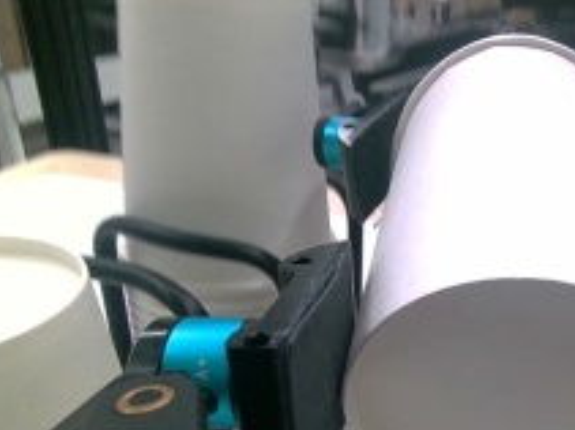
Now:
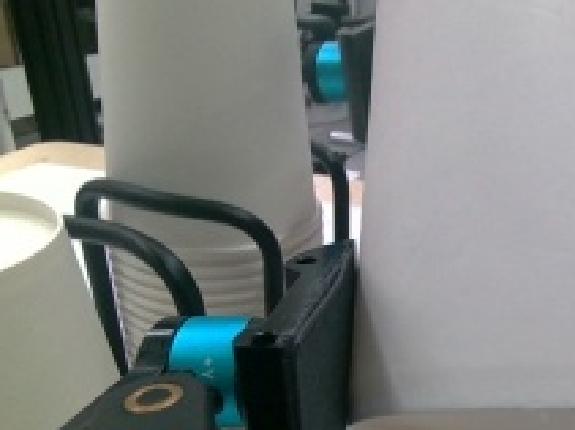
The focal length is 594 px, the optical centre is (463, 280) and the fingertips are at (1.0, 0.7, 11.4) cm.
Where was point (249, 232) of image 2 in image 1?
[263, 269]
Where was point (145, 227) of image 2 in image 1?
[162, 266]
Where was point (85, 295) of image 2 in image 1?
[106, 341]
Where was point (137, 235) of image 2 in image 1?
[155, 277]
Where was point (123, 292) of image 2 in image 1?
[139, 326]
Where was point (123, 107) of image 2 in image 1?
[144, 146]
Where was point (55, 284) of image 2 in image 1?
[81, 338]
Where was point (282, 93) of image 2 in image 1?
[299, 134]
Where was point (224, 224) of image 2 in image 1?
[240, 262]
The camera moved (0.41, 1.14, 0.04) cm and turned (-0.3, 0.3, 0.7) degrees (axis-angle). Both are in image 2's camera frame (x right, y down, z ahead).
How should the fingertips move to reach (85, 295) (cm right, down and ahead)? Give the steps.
Same point in image 1: (106, 341)
Lens distortion: small
With the camera's turn undone = (106, 341) rotated by (0.3, -0.3, -0.7) degrees = (103, 342)
Shift in y = 342 - 295 = 47 px
Pixels from centre = 342 - 280 = 62 px
Depth = (focal length · move down - pixels from centre · move ahead) / shift = (594 · 1.14 - 62 · 0.04) / 47 = (677.16 - 2.48) / 47 = 674.68 / 47 = 14.4 cm
Right of the camera = (x - centre x) · depth / focal length = (85 - 463) · 14.4 / 594 = -9.2 cm
Down from the camera = (y - centre y) · depth / focal length = (295 - 280) · 14.4 / 594 = 0.4 cm
From the fingertips = (right, down, depth) - fingertips = (-9.2, 0.4, 14.4) - (1.0, 0.7, 11.4) = (-10.2, -0.3, 3.0) cm
Between the fingers? no
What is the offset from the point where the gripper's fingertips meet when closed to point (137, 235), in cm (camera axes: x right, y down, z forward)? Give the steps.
Same point in image 1: (155, 277)
Lens distortion: small
With the camera's turn undone = (155, 277) rotated by (0.3, -0.3, -0.7) degrees = (151, 278)
Shift in y = 278 - 235 = 43 px
Pixels from centre = 278 - 280 = -2 px
Depth = (focal length · move down - pixels from centre · move ahead) / shift = (594 · 1.14 - (-2) · 0.04) / 43 = (677.16 - (-0.08)) / 43 = 677.24 / 43 = 15.7 cm
Right of the camera = (x - centre x) · depth / focal length = (137 - 463) · 15.7 / 594 = -8.6 cm
Down from the camera = (y - centre y) · depth / focal length = (235 - 280) · 15.7 / 594 = -1.2 cm
From the fingertips = (right, down, depth) - fingertips = (-8.6, -1.2, 15.7) - (1.0, 0.7, 11.4) = (-9.6, -1.9, 4.3) cm
Between the fingers? no
